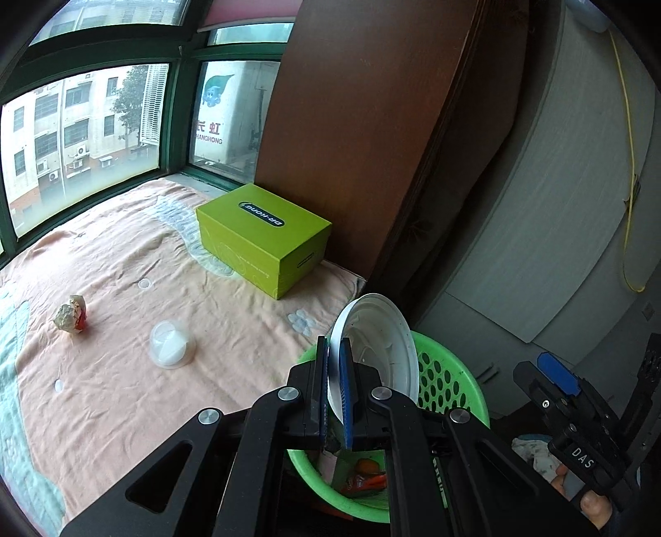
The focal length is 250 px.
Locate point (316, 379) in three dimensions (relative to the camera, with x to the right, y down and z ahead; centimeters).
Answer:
(-0.5, 3.6, 8.9)

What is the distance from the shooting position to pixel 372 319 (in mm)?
174

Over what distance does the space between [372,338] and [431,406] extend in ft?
0.937

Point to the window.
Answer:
(82, 136)

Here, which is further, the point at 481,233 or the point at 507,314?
the point at 507,314

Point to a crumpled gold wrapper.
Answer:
(71, 314)

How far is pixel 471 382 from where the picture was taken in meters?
0.302

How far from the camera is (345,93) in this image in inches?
13.00

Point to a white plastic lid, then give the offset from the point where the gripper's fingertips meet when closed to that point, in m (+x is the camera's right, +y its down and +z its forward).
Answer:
[378,351], offset (0.035, 0.015, 0.044)

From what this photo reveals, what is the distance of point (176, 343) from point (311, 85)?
45.5 cm

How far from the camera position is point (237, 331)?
0.339 meters

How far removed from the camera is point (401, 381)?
167mm

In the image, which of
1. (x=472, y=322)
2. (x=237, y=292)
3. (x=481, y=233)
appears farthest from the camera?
(x=472, y=322)

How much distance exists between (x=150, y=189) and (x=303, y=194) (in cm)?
50.2

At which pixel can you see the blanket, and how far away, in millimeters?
[124, 330], 275 millimeters

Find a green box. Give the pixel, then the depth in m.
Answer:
[264, 239], 0.367 m

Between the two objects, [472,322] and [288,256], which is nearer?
[288,256]

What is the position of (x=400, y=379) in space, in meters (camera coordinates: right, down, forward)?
(0.051, 0.071, 0.168)

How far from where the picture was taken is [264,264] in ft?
1.202

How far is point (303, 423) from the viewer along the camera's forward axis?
0.069 m

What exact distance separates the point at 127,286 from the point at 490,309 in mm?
876

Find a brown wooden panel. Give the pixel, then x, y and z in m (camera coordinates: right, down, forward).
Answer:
(363, 124), at (0.054, -0.250, 0.348)

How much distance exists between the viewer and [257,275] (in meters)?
0.393
